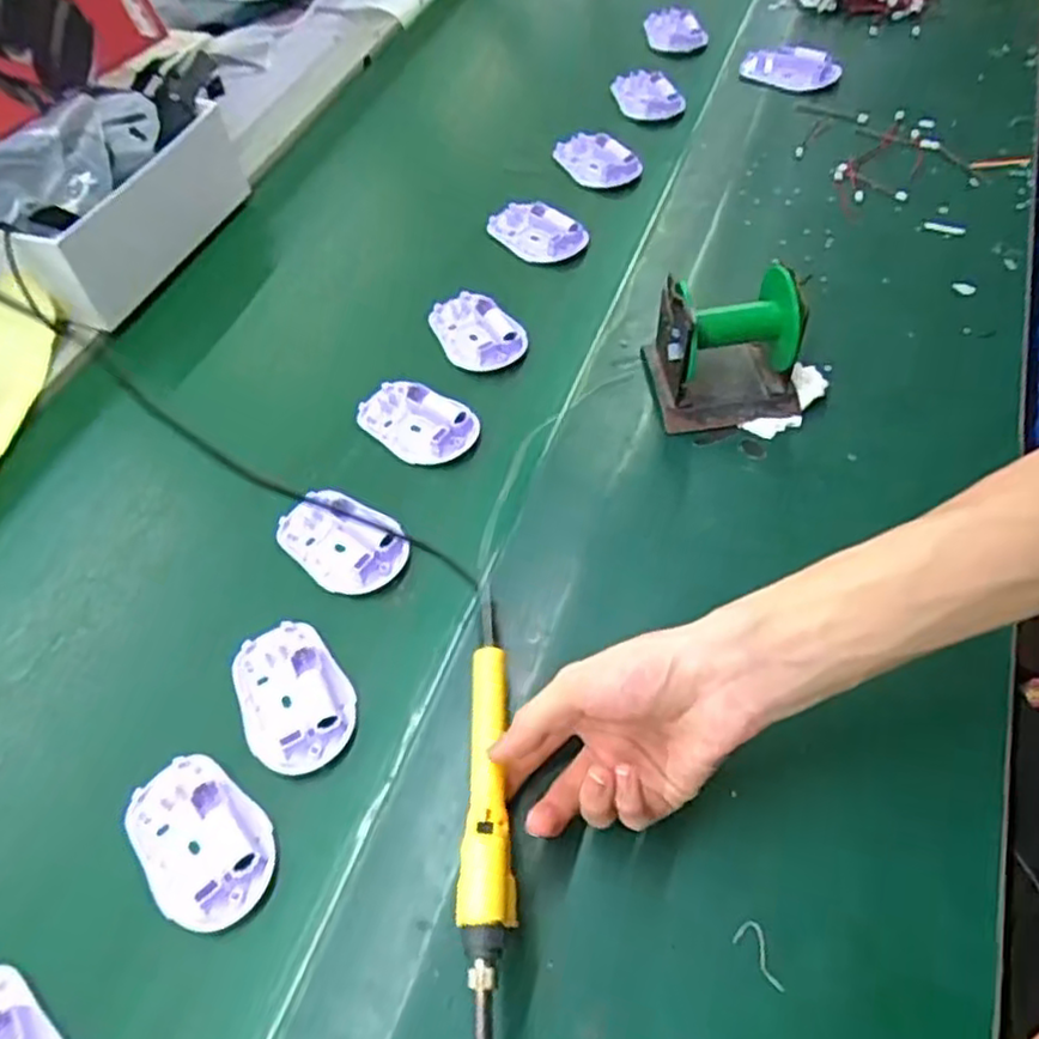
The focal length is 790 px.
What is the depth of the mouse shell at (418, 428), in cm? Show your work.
Endpoints: (361, 402), (468, 452)
True span ~ 8.5 cm
Apparent span = sqrt((468 - 361)**2 + (452 - 402)**2) = 118 px
Distance from the camera = focal length * true span / apparent span = 790 * 8.5 / 118 = 56.9 cm
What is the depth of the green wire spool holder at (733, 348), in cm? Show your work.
Endpoints: (670, 276), (670, 434)
True span ~ 10.9 cm
Apparent span = 434 - 276 = 158 px
Distance from the camera = focal length * true span / apparent span = 790 * 10.9 / 158 = 54.5 cm
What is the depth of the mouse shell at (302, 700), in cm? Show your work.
Endpoints: (294, 621), (294, 778)
True span ~ 9.1 cm
Apparent span = 778 - 621 = 157 px
Distance from the camera = focal length * true span / apparent span = 790 * 9.1 / 157 = 45.8 cm
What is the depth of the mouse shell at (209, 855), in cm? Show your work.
Endpoints: (147, 782), (251, 912)
True span ~ 8.8 cm
Apparent span = sqrt((251 - 147)**2 + (912 - 782)**2) = 166 px
Distance from the camera = focal length * true span / apparent span = 790 * 8.8 / 166 = 41.9 cm
